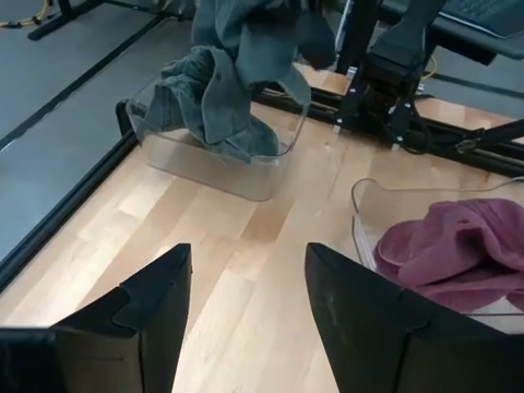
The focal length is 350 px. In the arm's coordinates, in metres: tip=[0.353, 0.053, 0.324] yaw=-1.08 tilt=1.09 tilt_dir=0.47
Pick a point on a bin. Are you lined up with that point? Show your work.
Bin: at (192, 158)
Spot straight below the gripper: below the image
Error right in the image ~ -0.039 m
Error up in the image ~ 0.346 m
Image right, in the arm's axes = (cos(yaw), sin(yaw)) = (cos(-1.08), sin(-1.08)) = (0.471, -0.882)
Image up, in the arm's axes = (-sin(yaw), cos(yaw)) = (0.882, 0.471)
Move = error right * image right + error up * image up = -0.039 * (0.471, -0.882) + 0.346 * (0.882, 0.471) = (0.287, 0.197) m
Goal = tip + move = (0.353, 0.053) + (0.287, 0.197) = (0.640, 0.250) m
Length of the move = sqrt(0.287**2 + 0.197**2) = 0.348 m
Lined up (within 0.02 m)? 0.348 >= 0.02, so no
